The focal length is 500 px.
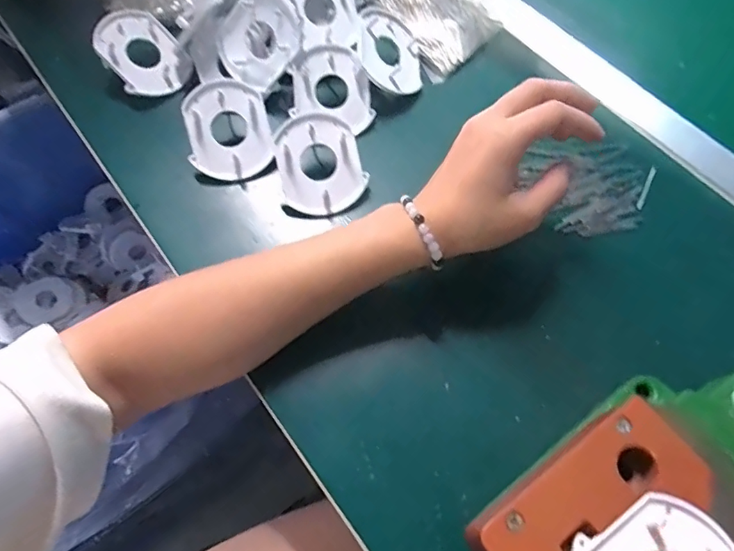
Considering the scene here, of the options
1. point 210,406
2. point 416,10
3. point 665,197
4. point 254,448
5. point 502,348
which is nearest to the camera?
point 502,348

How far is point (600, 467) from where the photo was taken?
219 mm

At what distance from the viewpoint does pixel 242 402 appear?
21.05 inches

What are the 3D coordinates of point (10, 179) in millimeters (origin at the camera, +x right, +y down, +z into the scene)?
(-467, -125, 659)

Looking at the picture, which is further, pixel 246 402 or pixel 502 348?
pixel 246 402

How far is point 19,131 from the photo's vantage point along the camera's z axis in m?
0.630

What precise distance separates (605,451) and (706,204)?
0.232m

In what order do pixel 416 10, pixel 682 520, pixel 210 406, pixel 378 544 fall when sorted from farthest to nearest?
pixel 210 406 > pixel 416 10 > pixel 378 544 > pixel 682 520

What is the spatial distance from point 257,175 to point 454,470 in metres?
0.245

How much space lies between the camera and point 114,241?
0.740 meters

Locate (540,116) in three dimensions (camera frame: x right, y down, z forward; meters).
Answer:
(0.092, -0.085, 0.268)

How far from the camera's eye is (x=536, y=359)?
315mm

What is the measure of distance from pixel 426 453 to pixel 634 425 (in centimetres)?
11.1

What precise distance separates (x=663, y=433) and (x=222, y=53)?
1.282 feet

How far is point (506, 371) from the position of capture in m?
0.311

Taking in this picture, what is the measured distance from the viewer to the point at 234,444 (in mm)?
552

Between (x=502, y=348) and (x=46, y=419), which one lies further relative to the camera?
(x=502, y=348)

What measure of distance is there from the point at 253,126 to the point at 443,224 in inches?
6.96

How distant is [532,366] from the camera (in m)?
0.312

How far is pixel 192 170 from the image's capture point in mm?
370

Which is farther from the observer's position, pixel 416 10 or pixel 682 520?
pixel 416 10

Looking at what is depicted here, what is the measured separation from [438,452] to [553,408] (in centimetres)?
7.6

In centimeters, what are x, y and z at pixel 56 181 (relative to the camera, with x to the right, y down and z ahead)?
(-43.0, -13.0, 69.8)
